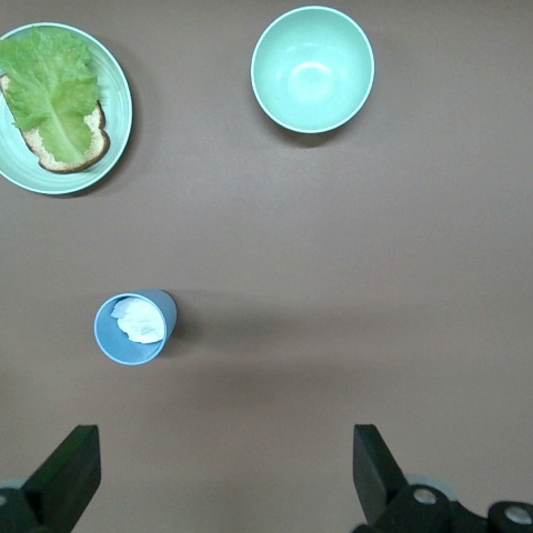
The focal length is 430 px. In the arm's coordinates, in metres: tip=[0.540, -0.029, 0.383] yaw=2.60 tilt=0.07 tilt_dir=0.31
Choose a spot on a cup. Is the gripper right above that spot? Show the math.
Cup: pixel (122, 350)
Going straight down, the gripper lands at: (261, 277)
Gap right in the picture ≈ -0.159 m
Gap up in the picture ≈ -0.071 m
Picture right, in the arm's axes = (cos(yaw), sin(yaw)) = (cos(2.60), sin(2.60)) = (-0.857, 0.516)
Picture up, in the arm's axes = (-sin(yaw), cos(yaw)) = (-0.516, -0.857)
Move = gap right × picture right + gap up × picture up = -0.159 × (-0.857, 0.516) + (-0.071) × (-0.516, -0.857) = (0.173, -0.021) m
Target = tip + move = (0.540, -0.029) + (0.173, -0.021) = (0.713, -0.050) m
Length of the move = √(0.173² + (-0.021)²) = 0.174 m
Lined up (within 0.02 m)? 0.174 ≥ 0.02, so no
